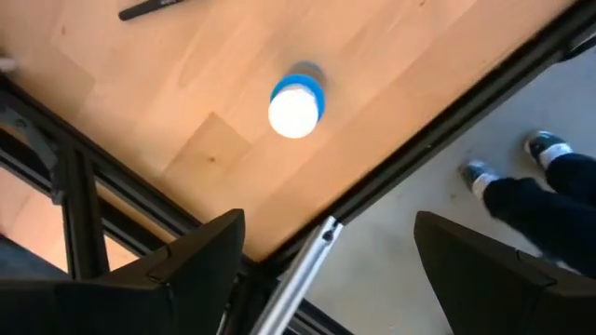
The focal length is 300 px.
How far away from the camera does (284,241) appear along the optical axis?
1.084ft

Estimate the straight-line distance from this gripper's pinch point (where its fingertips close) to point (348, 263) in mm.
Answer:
1224

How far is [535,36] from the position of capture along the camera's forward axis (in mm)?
226

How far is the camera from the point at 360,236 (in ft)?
3.933

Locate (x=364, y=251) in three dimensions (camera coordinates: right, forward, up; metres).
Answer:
(0.261, 1.235, -0.333)

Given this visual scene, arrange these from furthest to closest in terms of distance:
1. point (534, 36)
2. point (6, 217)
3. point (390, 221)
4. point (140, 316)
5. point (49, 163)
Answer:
point (390, 221), point (6, 217), point (49, 163), point (534, 36), point (140, 316)

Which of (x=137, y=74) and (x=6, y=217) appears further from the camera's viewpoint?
(x=6, y=217)

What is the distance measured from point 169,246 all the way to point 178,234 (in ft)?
0.852

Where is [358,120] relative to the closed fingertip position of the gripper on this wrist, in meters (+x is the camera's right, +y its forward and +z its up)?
(0.041, 0.154, 0.063)

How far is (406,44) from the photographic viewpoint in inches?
9.22

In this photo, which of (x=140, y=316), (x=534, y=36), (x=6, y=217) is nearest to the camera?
(x=140, y=316)

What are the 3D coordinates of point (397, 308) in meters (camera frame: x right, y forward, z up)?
(0.443, 1.377, -0.634)

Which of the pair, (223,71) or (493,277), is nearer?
(493,277)

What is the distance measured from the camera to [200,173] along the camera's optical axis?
29.9 centimetres

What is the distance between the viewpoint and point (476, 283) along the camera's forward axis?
0.244ft

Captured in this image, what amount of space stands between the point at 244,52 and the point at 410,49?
0.434ft

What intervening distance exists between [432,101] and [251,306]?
0.251 meters

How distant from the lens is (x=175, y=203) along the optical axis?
317mm

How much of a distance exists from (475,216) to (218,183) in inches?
43.47

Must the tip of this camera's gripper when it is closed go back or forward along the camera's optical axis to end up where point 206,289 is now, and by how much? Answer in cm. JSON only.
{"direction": "back", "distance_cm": 3.3}

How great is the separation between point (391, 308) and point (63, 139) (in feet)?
4.716

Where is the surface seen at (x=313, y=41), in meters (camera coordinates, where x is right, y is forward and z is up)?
(0.010, 0.238, 0.102)

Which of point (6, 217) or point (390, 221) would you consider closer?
point (6, 217)

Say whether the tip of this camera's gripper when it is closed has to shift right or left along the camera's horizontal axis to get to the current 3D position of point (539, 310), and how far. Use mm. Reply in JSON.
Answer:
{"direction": "right", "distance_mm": 36}

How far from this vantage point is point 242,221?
0.105 meters

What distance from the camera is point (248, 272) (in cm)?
33.2

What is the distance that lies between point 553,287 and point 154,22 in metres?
0.285
